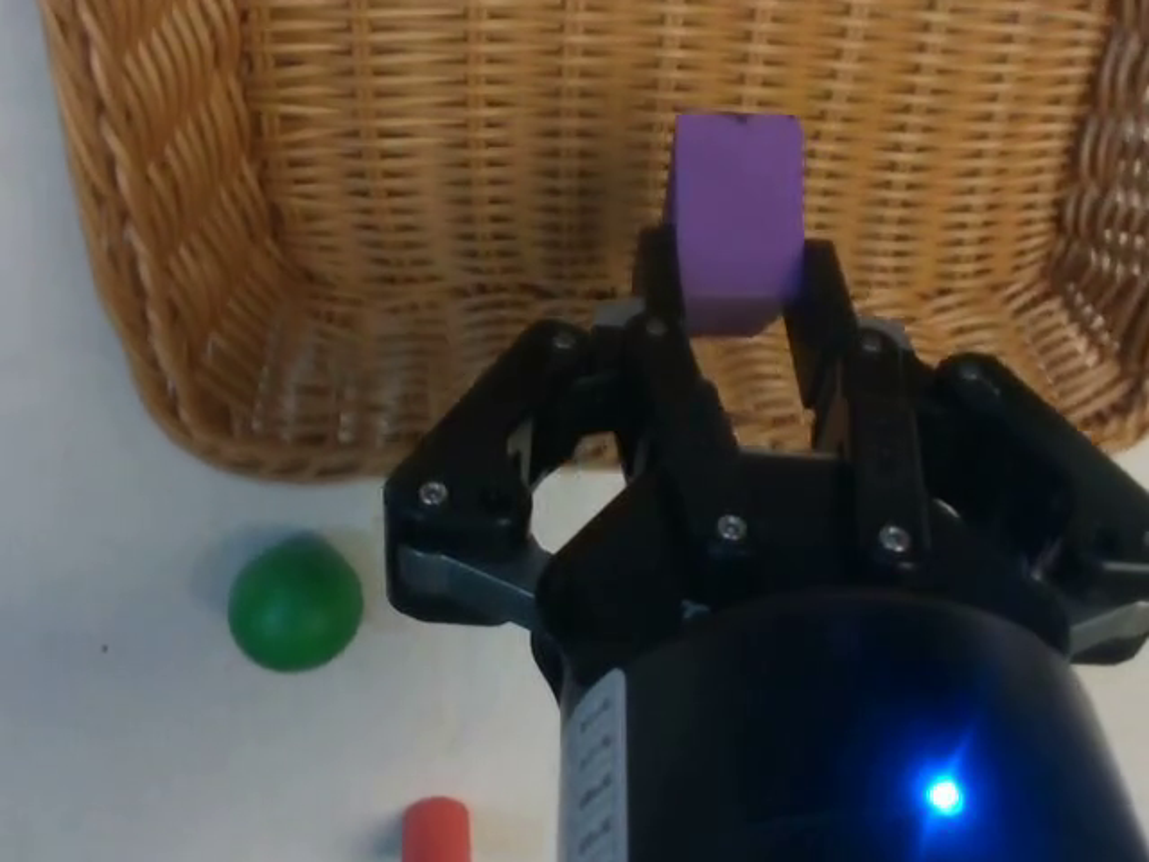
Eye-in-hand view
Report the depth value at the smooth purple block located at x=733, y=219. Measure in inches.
I'd say 8.3 inches.
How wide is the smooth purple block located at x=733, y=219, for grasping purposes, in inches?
It measures about 1.0 inches.
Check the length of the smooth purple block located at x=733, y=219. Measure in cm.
Somewhere around 4.3 centimetres.
